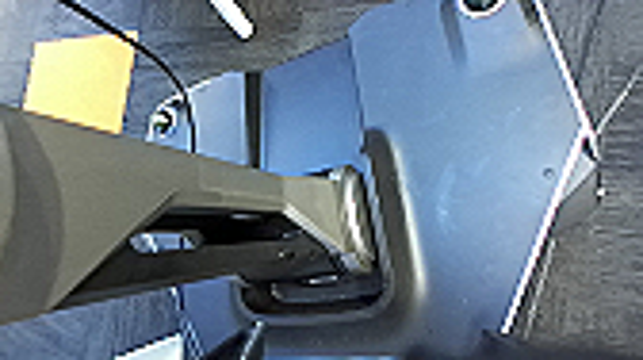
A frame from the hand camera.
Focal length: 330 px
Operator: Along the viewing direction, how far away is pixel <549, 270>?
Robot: 55.5 centimeters.
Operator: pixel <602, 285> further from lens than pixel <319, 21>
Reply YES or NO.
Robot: NO.
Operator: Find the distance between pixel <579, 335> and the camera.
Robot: Approximately 52.7 centimeters.
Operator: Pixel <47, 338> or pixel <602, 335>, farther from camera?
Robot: My answer is pixel <47, 338>.
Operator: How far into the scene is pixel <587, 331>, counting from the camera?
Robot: About 52.2 centimeters from the camera.
